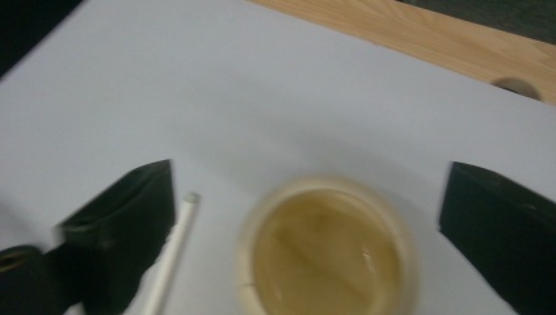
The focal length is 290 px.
Question: Compared with the white stick near (172, 259), is pixel (349, 50) closer to the camera? Answer yes or no.
Answer: No

Question: What's the camera's distance to pixel (102, 47)? (Unit: mm) Reply in plain English.
Answer: Close to 369 mm.

Question: What's the z-distance of pixel (426, 251) from the camera? (Unit: mm) Reply in plain English.
Answer: The depth is 235 mm.

Question: How far back from pixel (43, 190) is pixel (289, 21) along the optical axis? (Unit: mm) Reply in plain English.
Answer: Looks like 56 mm.

Question: Looking at this photo, what's the depth of pixel (321, 100)? (Unit: mm) Reply in plain English.
Answer: Approximately 302 mm.

